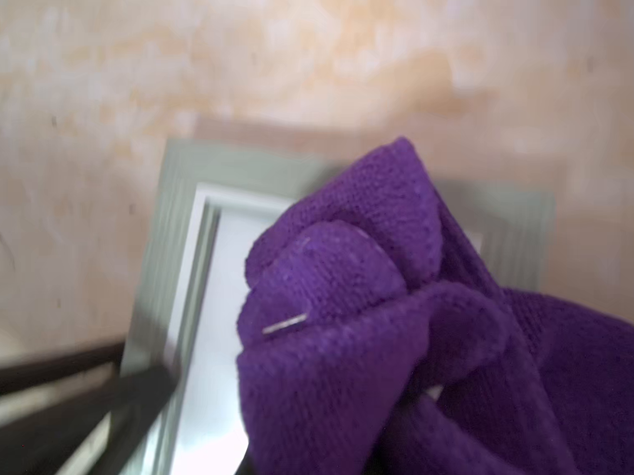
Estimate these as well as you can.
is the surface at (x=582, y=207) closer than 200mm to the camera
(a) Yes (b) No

a

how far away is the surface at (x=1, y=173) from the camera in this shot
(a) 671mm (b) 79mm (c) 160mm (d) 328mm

c

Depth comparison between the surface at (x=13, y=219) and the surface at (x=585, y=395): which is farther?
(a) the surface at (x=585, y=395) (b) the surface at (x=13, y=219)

b

